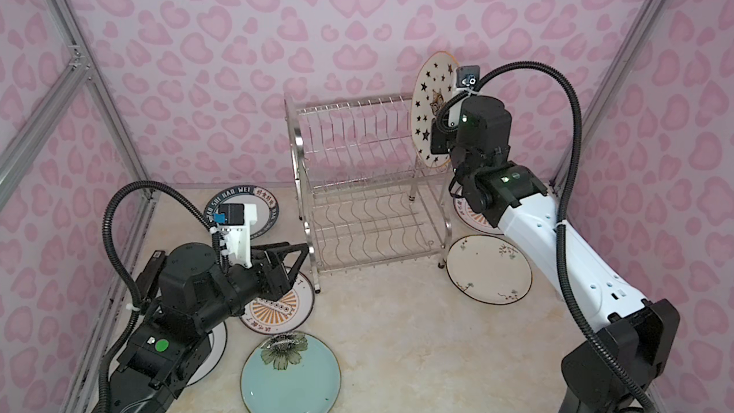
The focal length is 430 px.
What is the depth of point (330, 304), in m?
0.99
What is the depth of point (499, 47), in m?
0.96
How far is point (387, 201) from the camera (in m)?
1.13
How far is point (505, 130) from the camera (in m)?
0.58
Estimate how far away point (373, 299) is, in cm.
100.0
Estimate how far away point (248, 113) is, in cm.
108.7
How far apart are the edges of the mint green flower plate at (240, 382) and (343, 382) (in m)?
0.21
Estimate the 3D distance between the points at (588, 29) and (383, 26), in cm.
44.5
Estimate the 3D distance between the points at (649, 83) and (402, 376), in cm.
81.5
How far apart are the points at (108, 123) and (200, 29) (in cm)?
34.6
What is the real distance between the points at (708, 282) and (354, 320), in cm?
67.3
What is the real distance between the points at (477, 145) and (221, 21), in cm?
63.1
